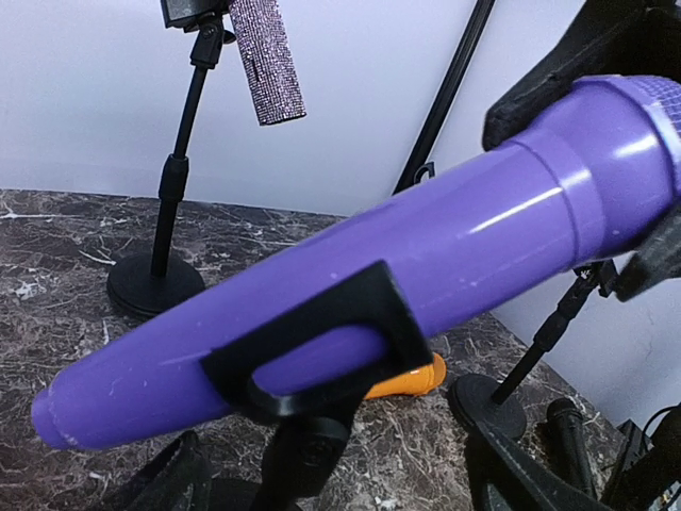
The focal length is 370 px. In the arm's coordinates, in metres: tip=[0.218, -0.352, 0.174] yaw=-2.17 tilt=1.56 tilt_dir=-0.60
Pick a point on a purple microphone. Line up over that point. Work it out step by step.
Purple microphone: at (570, 192)
Where the gripper would land: (340, 450)
Gap right in the image ≈ 0.018 m
Gap up in the image ≈ 0.002 m
Image right, in the arm's axes = (cos(yaw), sin(yaw)) = (cos(-2.17), sin(-2.17)) = (-0.564, -0.826)
Image up, in the arm's axes = (-sin(yaw), cos(yaw)) = (0.826, -0.564)
Move = gap right × image right + gap up × image up = 0.018 × (-0.564, -0.826) + 0.002 × (0.826, -0.564) = (-0.008, -0.016) m
Target = tip + move = (0.218, -0.352) + (-0.008, -0.016) = (0.210, -0.368) m
Distance to move = √((-0.008)² + (-0.016)²) = 0.018 m
Lined up before moving (within 0.02 m)? 0.018 < 0.02, so yes
